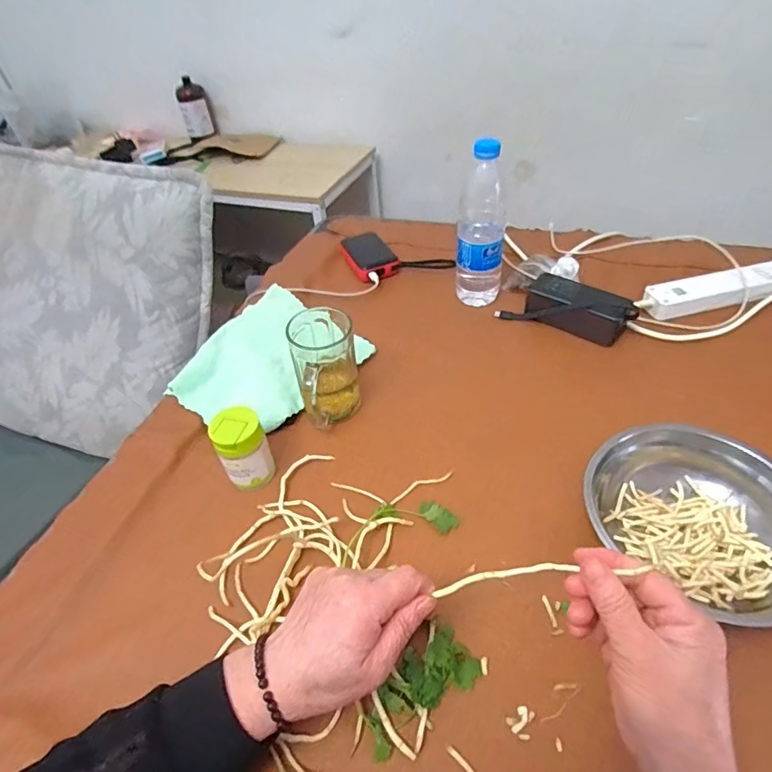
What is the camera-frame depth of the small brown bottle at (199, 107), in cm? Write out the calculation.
Edge pixels: (184, 74), (205, 138)
Actual size across the line of sight ≈ 17.6 cm
Apparent size = √((205 − 184)² + (138 − 74)²) = 67 px
Focal length ≈ 490 px
Distance from the camera = focal length × actual size ÷ apparent size = 490 × 17.6 ÷ 67 = 128.7 cm
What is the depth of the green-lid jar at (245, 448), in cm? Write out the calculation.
Edge pixels: (224, 409), (260, 486)
Actual size across the line of sight ≈ 8.7 cm
Apparent size = √((260 − 224)² + (486 − 409)²) = 85 px
Distance from the camera = focal length × actual size ÷ apparent size = 490 × 8.7 ÷ 85 = 50.2 cm
